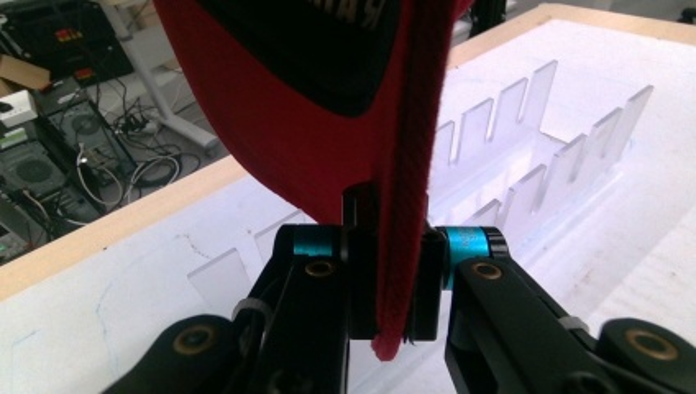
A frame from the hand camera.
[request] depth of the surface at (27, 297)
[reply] 25.6cm
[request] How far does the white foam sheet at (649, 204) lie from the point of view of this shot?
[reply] 24.4cm
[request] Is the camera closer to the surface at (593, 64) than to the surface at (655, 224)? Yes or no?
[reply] no
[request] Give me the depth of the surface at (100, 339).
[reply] 22.5cm
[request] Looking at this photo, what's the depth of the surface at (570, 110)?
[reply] 33.2cm
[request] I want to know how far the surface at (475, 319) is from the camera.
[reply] 6.7cm
